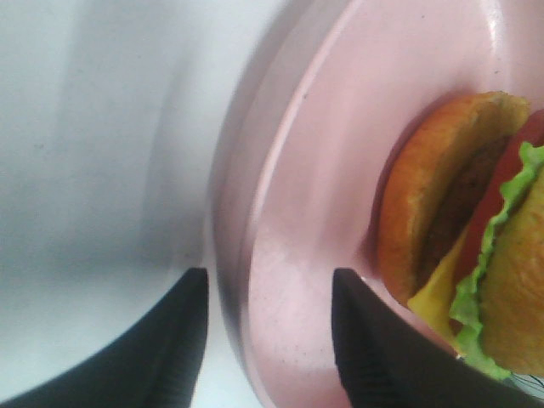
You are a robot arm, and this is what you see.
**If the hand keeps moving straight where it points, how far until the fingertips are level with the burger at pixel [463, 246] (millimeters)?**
28 millimeters

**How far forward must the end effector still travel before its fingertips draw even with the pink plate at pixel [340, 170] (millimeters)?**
53 millimeters

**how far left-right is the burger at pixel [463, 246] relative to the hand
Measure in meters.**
right 0.067 meters

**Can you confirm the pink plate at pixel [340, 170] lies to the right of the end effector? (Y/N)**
Y

